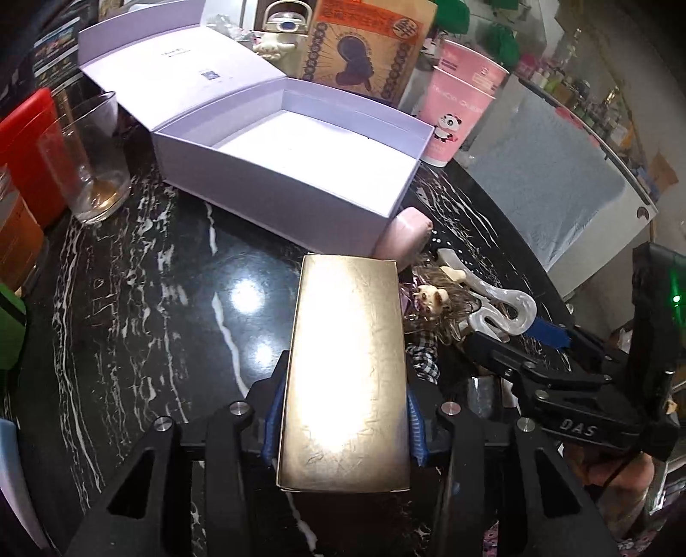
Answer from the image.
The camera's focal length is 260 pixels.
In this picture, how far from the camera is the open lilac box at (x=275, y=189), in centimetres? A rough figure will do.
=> It's roughly 16 centimetres from the lens.
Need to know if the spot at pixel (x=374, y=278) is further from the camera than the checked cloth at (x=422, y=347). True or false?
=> False
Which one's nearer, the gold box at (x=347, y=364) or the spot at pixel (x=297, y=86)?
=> Looks like the gold box at (x=347, y=364).
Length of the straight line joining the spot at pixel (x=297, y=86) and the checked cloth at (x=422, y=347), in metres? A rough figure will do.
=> Just about 0.36 metres.
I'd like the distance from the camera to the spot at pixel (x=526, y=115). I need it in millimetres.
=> Somewhere near 537 millimetres.
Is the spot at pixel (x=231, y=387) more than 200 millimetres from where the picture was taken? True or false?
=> False
